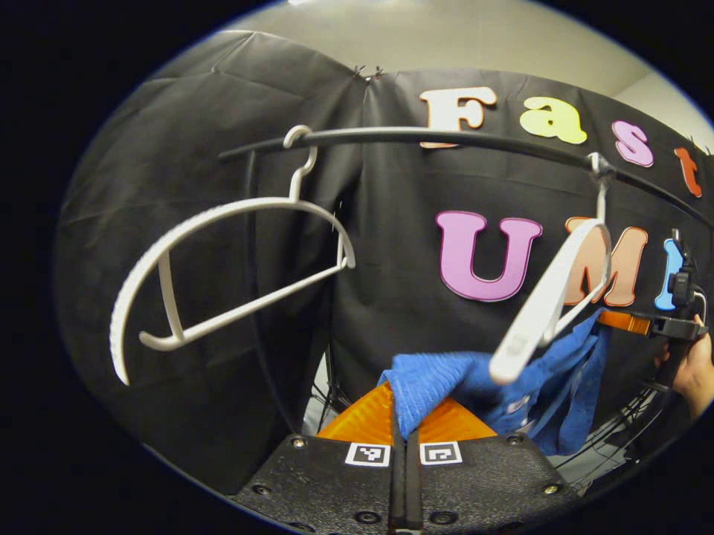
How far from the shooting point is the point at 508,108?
504 mm

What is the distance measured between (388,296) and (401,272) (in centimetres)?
10.2

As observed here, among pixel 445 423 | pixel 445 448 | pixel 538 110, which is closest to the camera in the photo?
pixel 445 448

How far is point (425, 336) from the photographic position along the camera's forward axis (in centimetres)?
69.9

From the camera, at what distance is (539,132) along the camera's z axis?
473 millimetres

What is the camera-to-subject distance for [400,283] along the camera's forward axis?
0.736 metres

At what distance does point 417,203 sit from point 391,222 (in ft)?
0.351

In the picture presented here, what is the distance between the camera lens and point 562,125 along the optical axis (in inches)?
16.47

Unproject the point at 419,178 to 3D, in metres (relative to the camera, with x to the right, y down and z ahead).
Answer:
(0.185, -0.318, 0.677)

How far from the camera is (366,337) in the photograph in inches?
31.52

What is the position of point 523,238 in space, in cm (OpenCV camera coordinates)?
(45.3, -9.7, 53.3)

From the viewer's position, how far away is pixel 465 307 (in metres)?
0.632

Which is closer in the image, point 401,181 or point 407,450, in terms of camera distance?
point 407,450

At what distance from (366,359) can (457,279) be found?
18.39 inches

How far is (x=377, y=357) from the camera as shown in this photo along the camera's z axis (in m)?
0.791

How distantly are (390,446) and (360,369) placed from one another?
85.6cm

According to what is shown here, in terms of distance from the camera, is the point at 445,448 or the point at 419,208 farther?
the point at 419,208

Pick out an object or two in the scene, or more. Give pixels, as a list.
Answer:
- blue ribbed garment [442, 383]
- black rail [449, 137]
- white hanger [550, 301]
